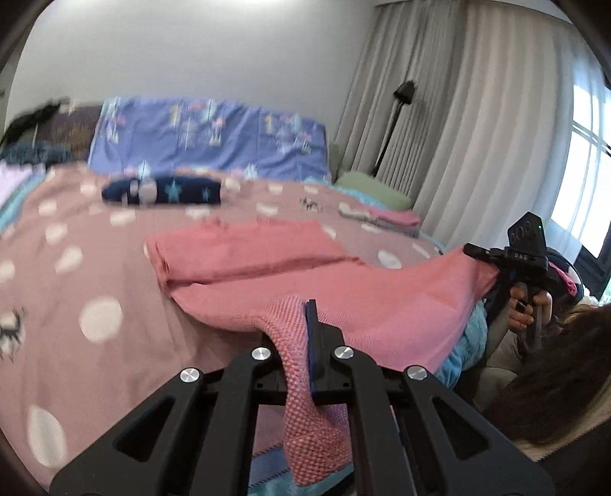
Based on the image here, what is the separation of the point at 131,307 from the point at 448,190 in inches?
59.02

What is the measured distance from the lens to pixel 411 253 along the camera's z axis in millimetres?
636

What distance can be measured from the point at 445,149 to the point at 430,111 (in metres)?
0.256

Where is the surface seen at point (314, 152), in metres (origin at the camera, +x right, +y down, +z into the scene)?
(0.069, -0.636, 1.482)

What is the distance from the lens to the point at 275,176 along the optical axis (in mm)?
1330

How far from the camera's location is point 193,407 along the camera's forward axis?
0.052 m

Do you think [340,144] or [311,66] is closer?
[311,66]

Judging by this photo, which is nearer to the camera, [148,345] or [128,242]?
[148,345]

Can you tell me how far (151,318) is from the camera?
24.4 cm

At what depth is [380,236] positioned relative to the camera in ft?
2.207

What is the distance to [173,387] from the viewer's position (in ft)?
0.188

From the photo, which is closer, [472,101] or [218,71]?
[472,101]

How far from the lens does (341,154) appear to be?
1836 mm

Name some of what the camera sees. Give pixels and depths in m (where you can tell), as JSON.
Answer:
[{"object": "pink knitted garment", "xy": [267, 263], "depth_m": 0.425}, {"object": "navy star-patterned garment", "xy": [164, 191], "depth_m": 0.547}, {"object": "floor lamp", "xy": [397, 115], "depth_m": 1.345}, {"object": "dotted pink bedspread", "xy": [76, 267]}]

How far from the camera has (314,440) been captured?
65mm

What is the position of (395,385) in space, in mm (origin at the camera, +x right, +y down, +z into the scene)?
(32, 49, 68)

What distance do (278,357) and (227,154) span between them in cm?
130.6

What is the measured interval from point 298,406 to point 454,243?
1382 millimetres
